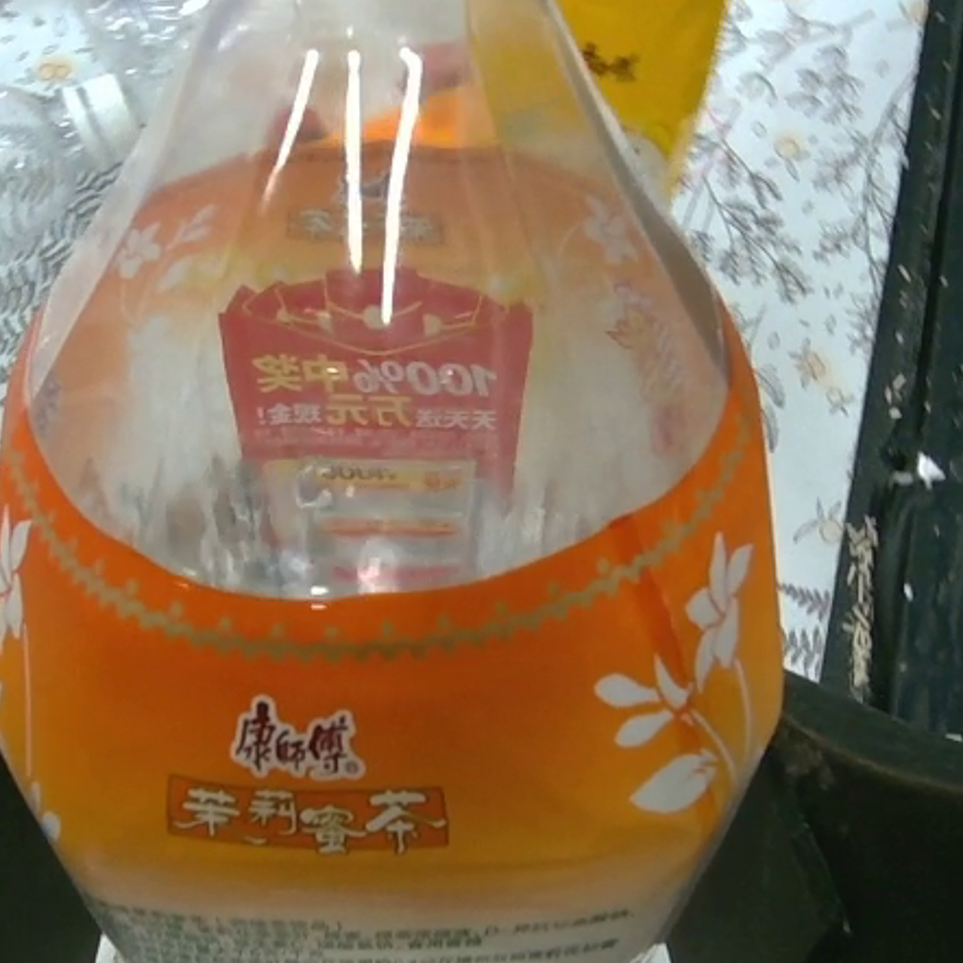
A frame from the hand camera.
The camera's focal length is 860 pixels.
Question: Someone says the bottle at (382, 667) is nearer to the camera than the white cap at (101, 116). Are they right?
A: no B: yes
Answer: B

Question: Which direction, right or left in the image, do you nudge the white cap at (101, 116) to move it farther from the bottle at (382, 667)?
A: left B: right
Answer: A

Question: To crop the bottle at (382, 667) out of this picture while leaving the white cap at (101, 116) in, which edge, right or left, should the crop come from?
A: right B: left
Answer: A

